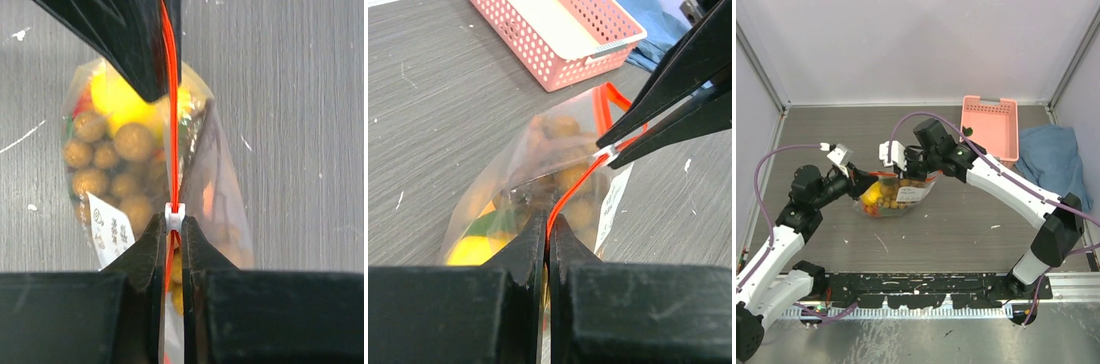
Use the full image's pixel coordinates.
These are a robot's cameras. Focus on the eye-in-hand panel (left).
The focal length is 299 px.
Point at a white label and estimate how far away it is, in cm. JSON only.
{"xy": [113, 228], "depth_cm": 19.9}
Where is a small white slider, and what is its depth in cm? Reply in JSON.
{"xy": [174, 216], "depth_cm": 13.9}
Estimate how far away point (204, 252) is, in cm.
9.4
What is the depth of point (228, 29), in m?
0.387
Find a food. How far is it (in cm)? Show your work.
Location: (118, 144)
Endpoints: (129, 124), (140, 160)
Span in the image = √((140 − 129)² + (160 − 124)²) = 38 px
True span ≈ 2.7 cm
Distance = focal length × true span ÷ span in the image = 299 × 2.7 ÷ 38 = 21.2 cm
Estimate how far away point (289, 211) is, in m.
0.409
